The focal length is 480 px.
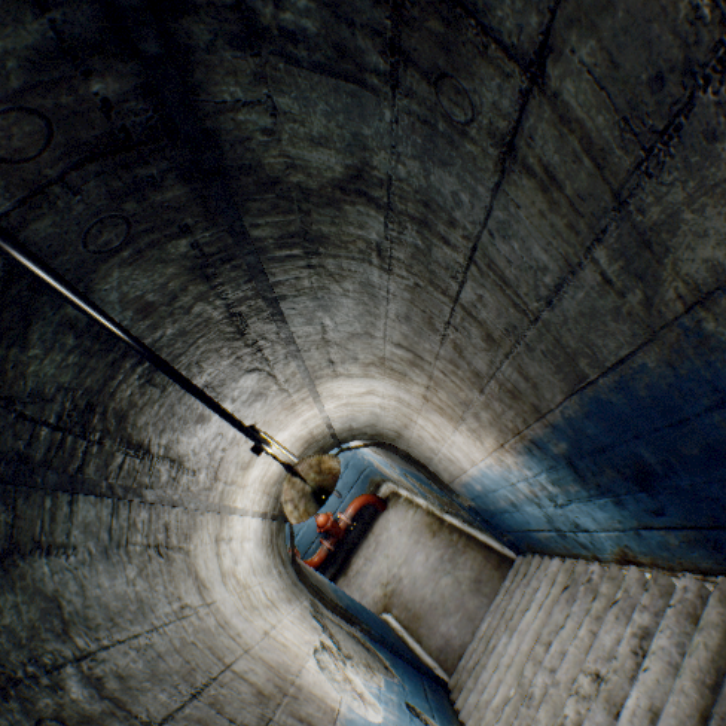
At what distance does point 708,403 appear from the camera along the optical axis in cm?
145

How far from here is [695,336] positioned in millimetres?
1250

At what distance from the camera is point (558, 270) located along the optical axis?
1.34m

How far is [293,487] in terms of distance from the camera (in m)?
2.92

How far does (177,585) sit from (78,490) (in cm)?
93

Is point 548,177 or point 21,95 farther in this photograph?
point 548,177

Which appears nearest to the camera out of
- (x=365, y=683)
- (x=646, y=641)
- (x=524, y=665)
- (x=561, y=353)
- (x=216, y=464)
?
(x=561, y=353)

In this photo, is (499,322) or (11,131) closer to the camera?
(11,131)

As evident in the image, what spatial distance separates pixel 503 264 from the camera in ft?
4.77

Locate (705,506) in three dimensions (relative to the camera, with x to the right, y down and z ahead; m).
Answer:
(1.35, 0.56, 2.02)

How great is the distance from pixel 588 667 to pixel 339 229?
3.23 m

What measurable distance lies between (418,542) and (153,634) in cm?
631

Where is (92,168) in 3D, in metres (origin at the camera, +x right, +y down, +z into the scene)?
(-0.56, -0.40, 0.92)

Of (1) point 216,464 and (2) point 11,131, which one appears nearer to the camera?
(2) point 11,131

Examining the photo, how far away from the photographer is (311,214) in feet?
4.60

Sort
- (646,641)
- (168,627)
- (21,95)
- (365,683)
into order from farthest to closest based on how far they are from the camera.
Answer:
(365,683) > (646,641) > (168,627) > (21,95)

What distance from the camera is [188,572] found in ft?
7.34

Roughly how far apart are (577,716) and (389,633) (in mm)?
3471

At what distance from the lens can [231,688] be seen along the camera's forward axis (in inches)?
80.8

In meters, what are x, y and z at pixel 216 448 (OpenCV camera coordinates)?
(-0.73, 0.42, 2.37)

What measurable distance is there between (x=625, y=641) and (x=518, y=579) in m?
2.73

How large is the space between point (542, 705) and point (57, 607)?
3.35 m

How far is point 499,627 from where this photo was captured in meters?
5.21
